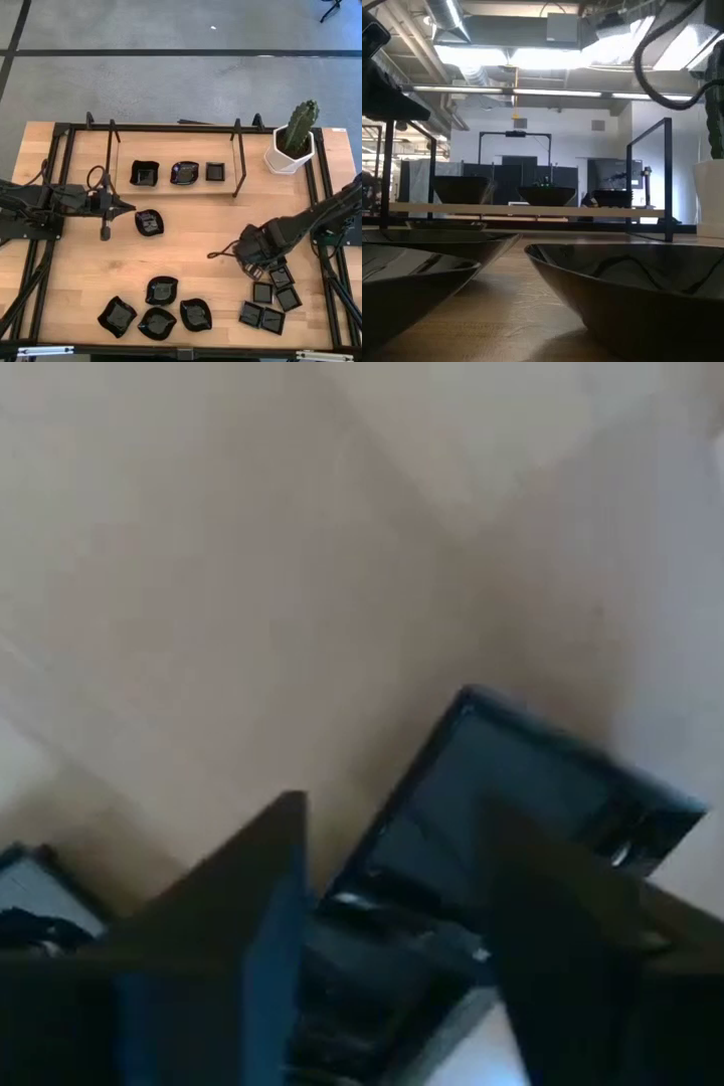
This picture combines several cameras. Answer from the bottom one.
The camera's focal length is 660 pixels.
The estimated depth of the small glossy black square plate at column 508, row 835 from the camera is 8.9 centimetres.
To line up with the small glossy black square plate at column 508, row 835, the gripper must shift right.
